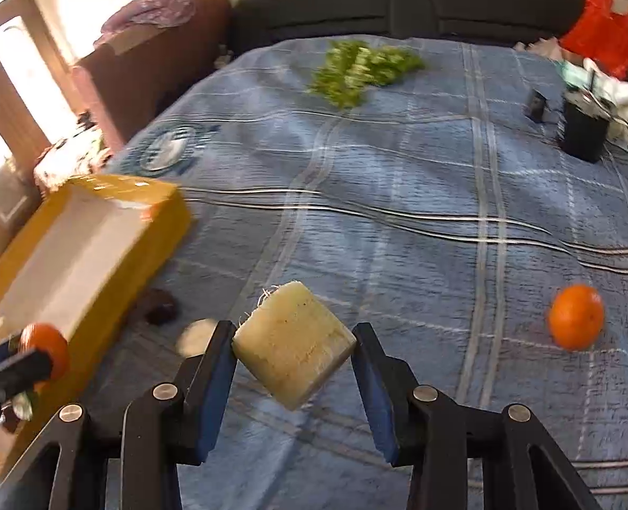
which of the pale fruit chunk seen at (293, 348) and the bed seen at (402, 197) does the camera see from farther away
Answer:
The bed
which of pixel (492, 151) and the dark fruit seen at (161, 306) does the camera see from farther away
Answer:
Pixel (492, 151)
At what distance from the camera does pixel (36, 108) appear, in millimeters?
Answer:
1992 millimeters
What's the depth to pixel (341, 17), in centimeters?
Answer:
114.6 centimeters
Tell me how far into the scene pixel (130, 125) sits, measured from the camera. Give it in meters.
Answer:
1.181 meters
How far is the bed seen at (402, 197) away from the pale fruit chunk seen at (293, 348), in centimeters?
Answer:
18.1 centimeters
